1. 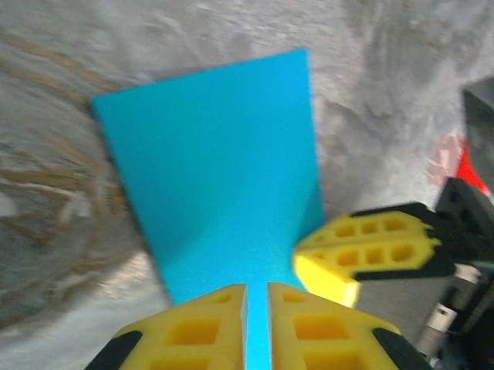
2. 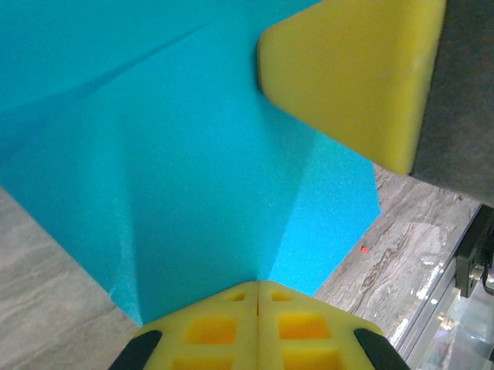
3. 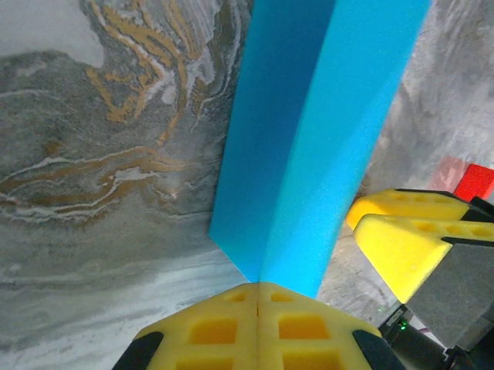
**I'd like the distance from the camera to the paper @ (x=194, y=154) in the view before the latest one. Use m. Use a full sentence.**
The z-distance from the camera to the paper @ (x=194, y=154) in the view before the latest one is 0.068 meters.

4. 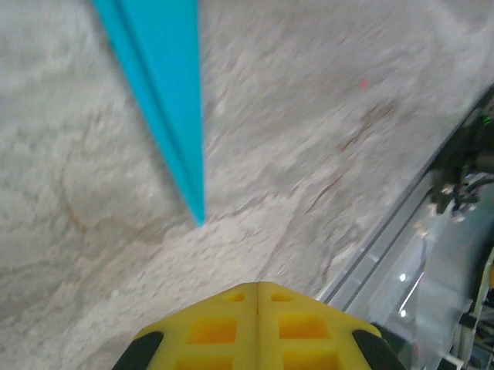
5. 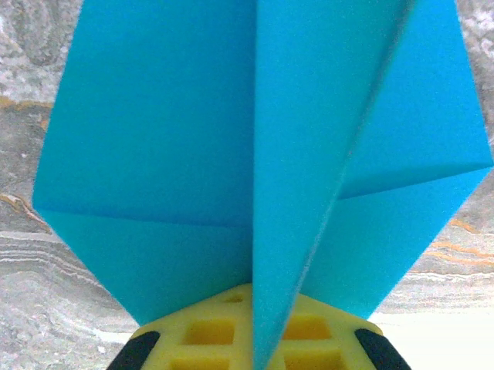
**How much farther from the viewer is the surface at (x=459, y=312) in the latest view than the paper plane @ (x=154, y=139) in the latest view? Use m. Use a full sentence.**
The additional distance from the camera to the surface at (x=459, y=312) in the latest view, beyond the paper plane @ (x=154, y=139) in the latest view, is 0.041 meters.

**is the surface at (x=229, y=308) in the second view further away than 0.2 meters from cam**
no

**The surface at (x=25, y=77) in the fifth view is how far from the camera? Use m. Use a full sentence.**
The surface at (x=25, y=77) in the fifth view lies at roughly 0.071 meters from the camera.

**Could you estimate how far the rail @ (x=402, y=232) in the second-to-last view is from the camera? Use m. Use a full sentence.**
The depth of the rail @ (x=402, y=232) in the second-to-last view is 0.277 meters.

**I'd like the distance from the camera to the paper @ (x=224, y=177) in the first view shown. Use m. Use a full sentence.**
The depth of the paper @ (x=224, y=177) in the first view shown is 0.121 meters.

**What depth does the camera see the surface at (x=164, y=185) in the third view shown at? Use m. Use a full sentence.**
The surface at (x=164, y=185) in the third view shown sits 0.084 meters from the camera.

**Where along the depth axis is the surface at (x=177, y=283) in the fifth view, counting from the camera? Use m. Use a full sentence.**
The camera sees the surface at (x=177, y=283) in the fifth view at a depth of 0.073 meters.

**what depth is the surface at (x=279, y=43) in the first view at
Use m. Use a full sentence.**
The depth at the surface at (x=279, y=43) in the first view is 0.127 meters.

